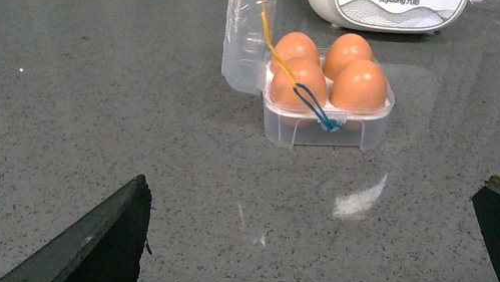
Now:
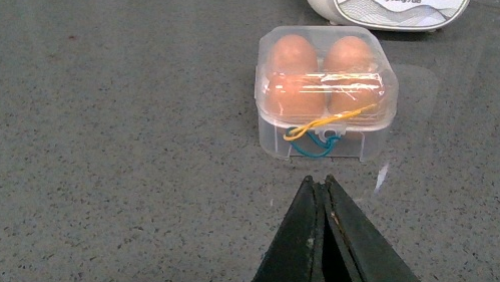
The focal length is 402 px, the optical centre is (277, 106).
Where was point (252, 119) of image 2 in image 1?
[257, 112]
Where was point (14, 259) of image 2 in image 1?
[35, 234]
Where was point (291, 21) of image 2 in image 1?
[294, 24]
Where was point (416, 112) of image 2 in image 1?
[414, 107]
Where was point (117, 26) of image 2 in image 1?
[127, 28]
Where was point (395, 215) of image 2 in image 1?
[394, 198]
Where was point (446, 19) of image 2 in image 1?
[443, 20]
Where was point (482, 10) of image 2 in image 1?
[480, 14]
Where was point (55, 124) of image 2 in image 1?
[70, 116]
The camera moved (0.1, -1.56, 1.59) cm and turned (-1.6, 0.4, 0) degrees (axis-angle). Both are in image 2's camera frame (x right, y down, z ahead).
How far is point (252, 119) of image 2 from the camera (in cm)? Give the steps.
Same point in image 1: (257, 112)
Lens distortion: small
Corrected for the turn = (257, 112) rotated by (1.6, -0.4, 0) degrees = (254, 101)
Parallax in y = 101 - 119 = -18 px
Pixels from centre = 101 - 106 = -5 px
Depth = (focal length · move down - pixels from centre · move ahead) / parallax = (402 · (-1.56) - (-5) · 1.59) / (-18) = (-627.12 - (-7.95)) / (-18) = -619.17 / (-18) = 34.4 cm
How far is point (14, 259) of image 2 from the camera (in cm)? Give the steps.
Same point in image 1: (35, 234)
Lens distortion: small
Corrected for the turn = (35, 234) rotated by (1.6, -0.4, 0) degrees = (33, 222)
Parallax in y = 222 - 259 = -37 px
Pixels from centre = 222 - 106 = 116 px
Depth = (focal length · move down - pixels from centre · move ahead) / parallax = (402 · (-1.56) - 116 · 1.59) / (-37) = (-627.12 - 184.44) / (-37) = -811.56 / (-37) = 21.9 cm
